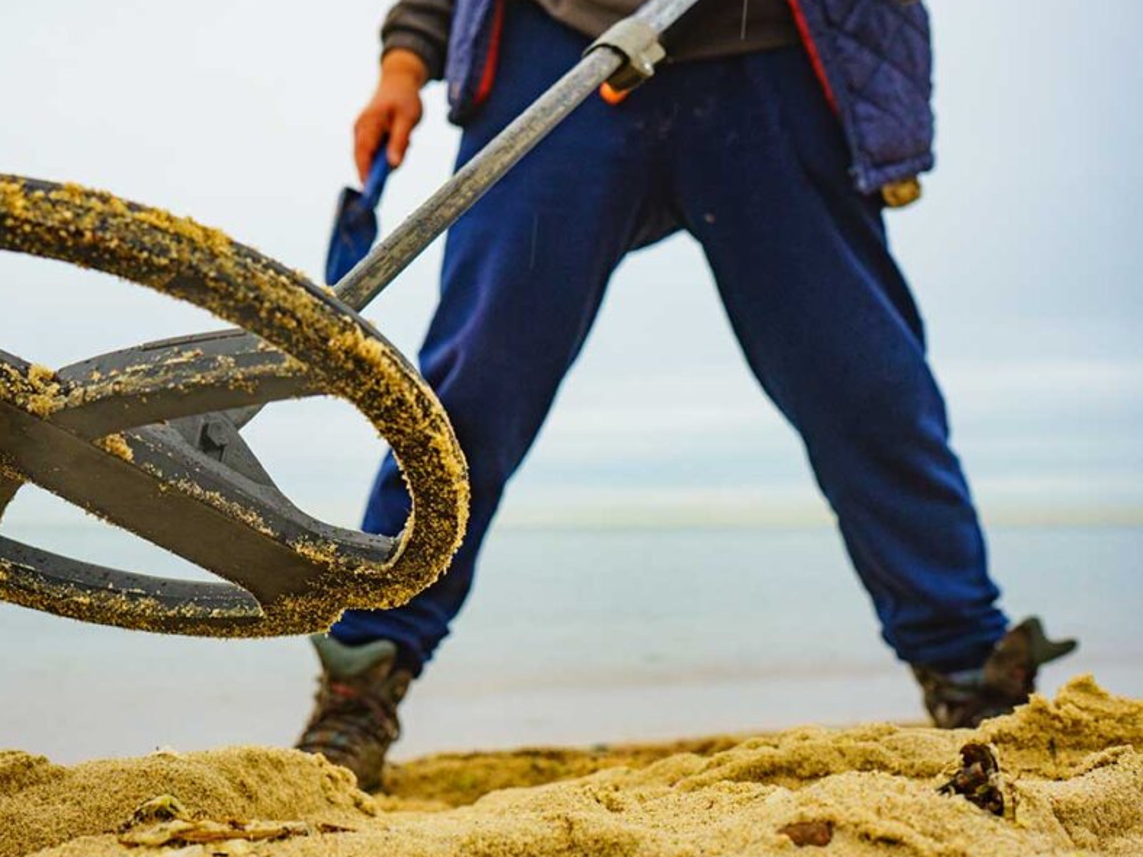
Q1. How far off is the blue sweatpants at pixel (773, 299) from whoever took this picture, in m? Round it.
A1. Around 2.1 metres.

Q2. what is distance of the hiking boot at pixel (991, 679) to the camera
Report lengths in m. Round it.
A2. Around 2.1 metres.

